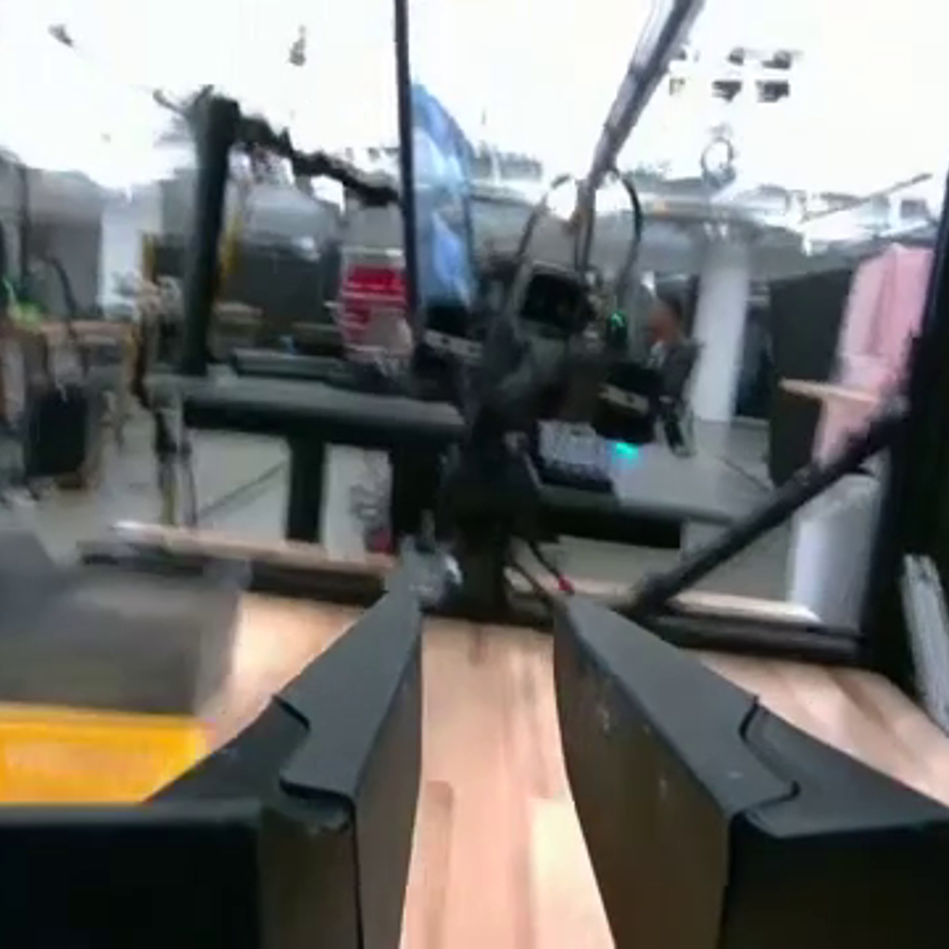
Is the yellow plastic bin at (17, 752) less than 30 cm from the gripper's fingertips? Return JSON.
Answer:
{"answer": false}
